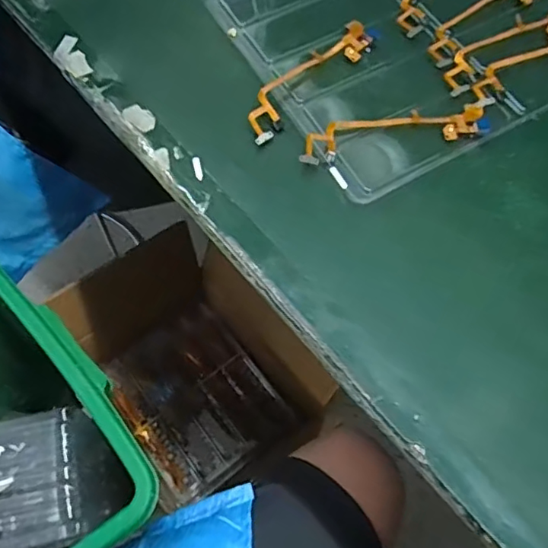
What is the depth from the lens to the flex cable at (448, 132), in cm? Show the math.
Edge pixels: (305, 146), (484, 116)
Real size across the view ≈ 12.1 cm
Size in the image = √((484 − 305)² + (146 − 116)²) = 181 px
Focal length ≈ 550 px
Distance from the camera = focal length × real size ÷ size in the image = 550 × 12.1 ÷ 181 = 36.8 cm
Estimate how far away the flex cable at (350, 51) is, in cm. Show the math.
Edge pixels: (251, 127), (363, 26)
Real size across the view ≈ 10.6 cm
Size in the image = √((363 − 251)² + (127 − 26)²) = 151 px
Distance from the camera = focal length × real size ÷ size in the image = 550 × 10.6 ÷ 151 = 38.6 cm
